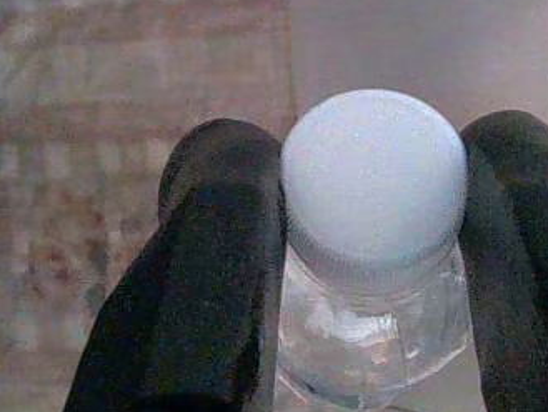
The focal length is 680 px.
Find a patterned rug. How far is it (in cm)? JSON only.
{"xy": [97, 9], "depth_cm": 65.4}
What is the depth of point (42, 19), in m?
0.66
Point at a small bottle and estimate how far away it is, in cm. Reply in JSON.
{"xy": [375, 316], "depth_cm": 10.9}
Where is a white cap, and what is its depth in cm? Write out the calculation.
Location: (372, 159)
Opposite edges: (373, 90), (373, 292)
Apparent span = 292 − 90 = 202 px
Real span ≈ 2.8 cm
Distance = focal length × real span ÷ apparent span = 680 × 2.8 ÷ 202 = 9.4 cm
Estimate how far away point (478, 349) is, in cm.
8.8
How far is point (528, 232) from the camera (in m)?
0.07
